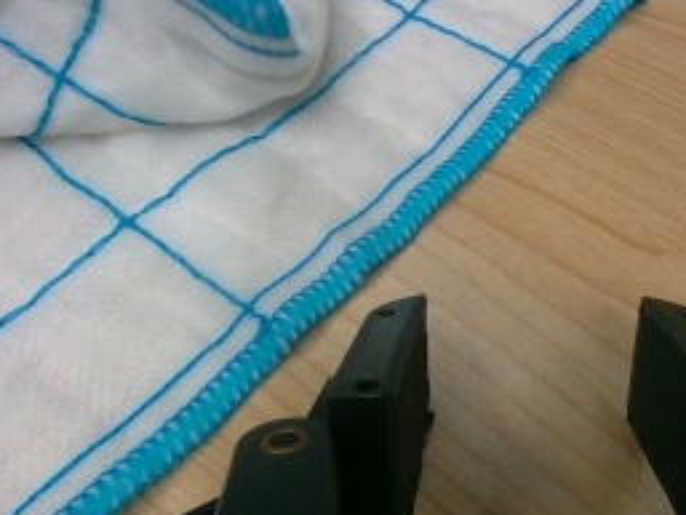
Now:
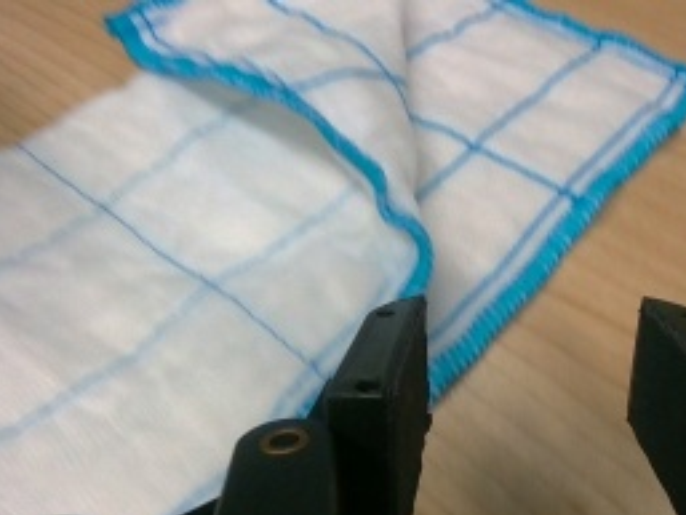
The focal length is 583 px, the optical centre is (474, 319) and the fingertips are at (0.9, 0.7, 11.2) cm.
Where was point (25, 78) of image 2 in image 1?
out of view
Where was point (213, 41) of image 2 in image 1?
out of view
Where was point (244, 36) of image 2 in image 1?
out of view
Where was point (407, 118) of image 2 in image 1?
out of view
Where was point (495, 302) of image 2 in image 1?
[428, 180]
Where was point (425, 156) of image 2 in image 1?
[354, 22]
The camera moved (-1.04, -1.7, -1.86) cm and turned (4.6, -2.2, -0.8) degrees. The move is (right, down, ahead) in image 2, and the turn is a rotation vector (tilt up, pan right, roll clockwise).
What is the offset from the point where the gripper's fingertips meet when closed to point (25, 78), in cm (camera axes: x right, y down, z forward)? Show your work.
In image 1: out of view, so can't triangulate
Estimated depth ≈ 19.9 cm
Right of the camera ≈ -15.5 cm
Down from the camera ≈ -8.3 cm
From the fingertips = (right, down, depth) − fingertips = (-15.5, -8.3, 19.9) − (0.9, 0.7, 11.2) = (-16.4, -9.0, 8.7) cm
Between the fingers? no
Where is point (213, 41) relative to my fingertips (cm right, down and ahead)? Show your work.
In image 1: out of view, so can't triangulate
Estimated depth ≈ 17.5 cm
Right of the camera = (x − centre x) × depth ÷ focal length = (213 − 474) × 17.5 ÷ 583 = -7.8 cm
Down from the camera = (y − centre y) × depth ÷ focal length = (41 − 319) × 17.5 ÷ 583 = -8.3 cm
From the fingertips = (right, down, depth) − fingertips = (-7.8, -8.3, 17.5) − (0.9, 0.7, 11.2) = (-8.7, -9.0, 6.3) cm
Between the fingers? no
